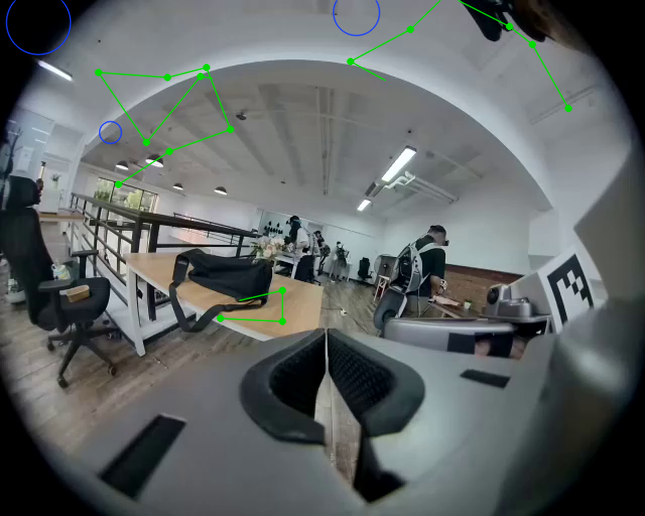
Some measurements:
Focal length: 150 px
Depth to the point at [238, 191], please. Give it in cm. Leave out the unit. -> 538
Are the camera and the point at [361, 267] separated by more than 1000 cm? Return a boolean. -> false
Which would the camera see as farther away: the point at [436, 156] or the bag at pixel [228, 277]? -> point at [436, 156]
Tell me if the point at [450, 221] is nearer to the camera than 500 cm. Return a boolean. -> true
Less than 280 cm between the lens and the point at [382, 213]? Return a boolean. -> false
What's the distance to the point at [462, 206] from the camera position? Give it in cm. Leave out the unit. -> 233
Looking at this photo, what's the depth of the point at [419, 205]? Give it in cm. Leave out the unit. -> 372
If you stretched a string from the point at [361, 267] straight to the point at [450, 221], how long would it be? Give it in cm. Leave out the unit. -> 345
